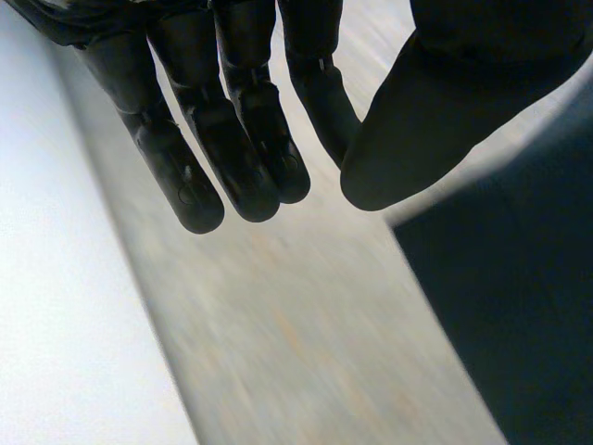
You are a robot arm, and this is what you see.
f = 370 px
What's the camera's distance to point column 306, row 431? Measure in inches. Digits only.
22.2
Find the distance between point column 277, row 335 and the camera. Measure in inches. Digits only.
24.8
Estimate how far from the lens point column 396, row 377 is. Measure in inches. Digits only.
21.7
